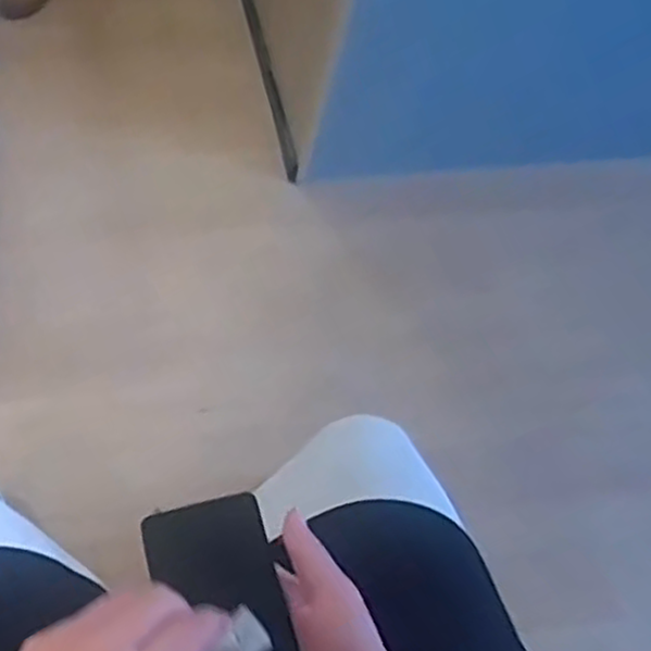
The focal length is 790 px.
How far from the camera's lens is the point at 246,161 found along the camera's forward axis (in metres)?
1.746

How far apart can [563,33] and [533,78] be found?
89mm

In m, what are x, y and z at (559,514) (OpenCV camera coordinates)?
(0.402, 0.341, 1.532)

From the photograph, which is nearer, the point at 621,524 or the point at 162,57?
the point at 621,524

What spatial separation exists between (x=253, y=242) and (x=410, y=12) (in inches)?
25.03

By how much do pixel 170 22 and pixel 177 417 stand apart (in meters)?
0.982

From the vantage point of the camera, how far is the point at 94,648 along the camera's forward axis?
0.349 m

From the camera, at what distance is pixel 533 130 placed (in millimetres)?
1104

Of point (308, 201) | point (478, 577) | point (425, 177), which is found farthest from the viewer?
point (308, 201)

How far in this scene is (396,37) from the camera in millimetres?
1280

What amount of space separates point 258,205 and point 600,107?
2.860ft

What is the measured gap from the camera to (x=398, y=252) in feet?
4.960

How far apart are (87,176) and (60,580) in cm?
129.6

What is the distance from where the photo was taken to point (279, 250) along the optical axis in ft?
5.587

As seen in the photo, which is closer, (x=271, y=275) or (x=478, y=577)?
(x=478, y=577)

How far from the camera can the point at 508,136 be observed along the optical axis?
1156 mm

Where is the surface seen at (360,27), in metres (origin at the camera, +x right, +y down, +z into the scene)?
(0.047, -0.494, 1.353)

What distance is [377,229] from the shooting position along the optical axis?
1.540m

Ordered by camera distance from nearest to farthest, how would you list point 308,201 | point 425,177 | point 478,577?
point 478,577, point 425,177, point 308,201

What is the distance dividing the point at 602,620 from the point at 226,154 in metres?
1.172

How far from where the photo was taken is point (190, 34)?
1.836 metres

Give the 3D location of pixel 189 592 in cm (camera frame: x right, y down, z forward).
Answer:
(-8.3, 16.2, 46.7)
